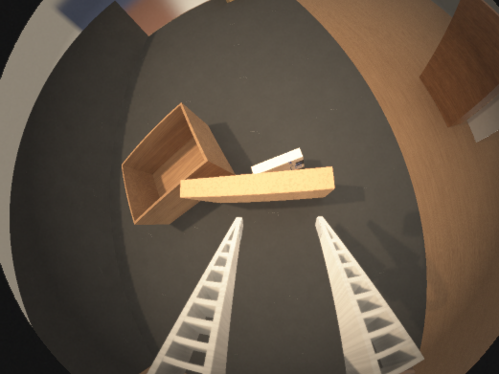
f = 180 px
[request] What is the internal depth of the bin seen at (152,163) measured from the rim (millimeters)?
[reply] 102 mm.
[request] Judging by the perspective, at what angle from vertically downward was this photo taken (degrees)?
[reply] 20 deg.
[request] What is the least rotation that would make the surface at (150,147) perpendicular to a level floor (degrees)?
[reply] 0 deg.
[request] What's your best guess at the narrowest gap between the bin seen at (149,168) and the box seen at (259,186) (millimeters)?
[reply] 9 mm.
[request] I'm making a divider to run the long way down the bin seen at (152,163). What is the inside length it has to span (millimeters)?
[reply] 200 mm.
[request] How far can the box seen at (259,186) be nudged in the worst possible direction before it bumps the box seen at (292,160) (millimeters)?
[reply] 12 mm.
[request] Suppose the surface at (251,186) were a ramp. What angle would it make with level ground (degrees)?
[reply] 0 deg.
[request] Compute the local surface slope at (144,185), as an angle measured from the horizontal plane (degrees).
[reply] 90 deg.
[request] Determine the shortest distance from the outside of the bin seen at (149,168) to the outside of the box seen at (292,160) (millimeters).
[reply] 54 mm.
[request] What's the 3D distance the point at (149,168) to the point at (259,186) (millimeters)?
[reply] 342 mm.
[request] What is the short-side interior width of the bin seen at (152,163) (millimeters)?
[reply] 141 mm.
